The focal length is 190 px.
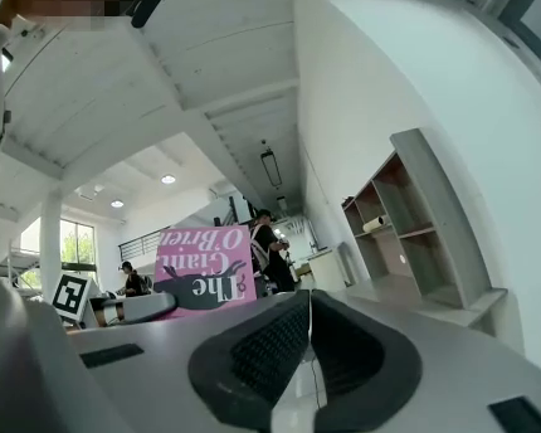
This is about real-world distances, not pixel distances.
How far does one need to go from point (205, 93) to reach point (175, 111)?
0.365m

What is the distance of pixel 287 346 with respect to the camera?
85 mm

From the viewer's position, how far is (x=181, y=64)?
1.282 m

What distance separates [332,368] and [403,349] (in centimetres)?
5.1

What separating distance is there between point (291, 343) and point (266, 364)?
0.063 ft

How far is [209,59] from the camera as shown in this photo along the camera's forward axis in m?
1.299

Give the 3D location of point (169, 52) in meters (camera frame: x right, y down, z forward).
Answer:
(-0.882, -1.265, 1.162)

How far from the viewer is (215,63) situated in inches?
52.67

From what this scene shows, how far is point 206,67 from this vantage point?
1351mm

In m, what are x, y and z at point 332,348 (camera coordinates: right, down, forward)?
(0.029, 0.068, 0.085)

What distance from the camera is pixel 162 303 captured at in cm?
25.2

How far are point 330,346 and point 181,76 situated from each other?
197.7 centimetres

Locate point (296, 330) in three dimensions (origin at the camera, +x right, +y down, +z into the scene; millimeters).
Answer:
(11, 59, 92)

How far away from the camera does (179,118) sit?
1779 mm

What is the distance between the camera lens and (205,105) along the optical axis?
1.701 meters

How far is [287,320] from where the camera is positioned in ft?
0.280
